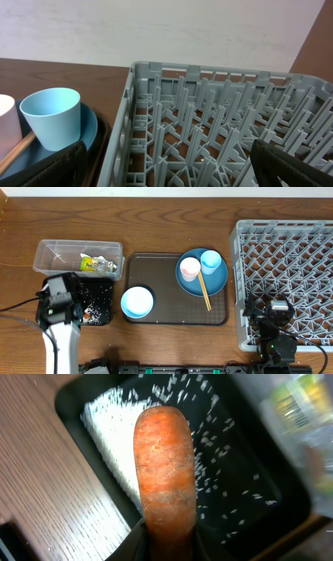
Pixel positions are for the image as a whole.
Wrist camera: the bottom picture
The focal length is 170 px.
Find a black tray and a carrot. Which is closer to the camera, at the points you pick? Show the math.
Black tray: pixel (244, 472), depth ~ 22.2 cm
Carrot: pixel (166, 472), depth ~ 7.0 cm
Compare the depths: 7.0 < 22.2
Answer: carrot
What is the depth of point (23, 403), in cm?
21.9
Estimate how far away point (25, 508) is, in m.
0.216
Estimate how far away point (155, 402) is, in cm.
22.2
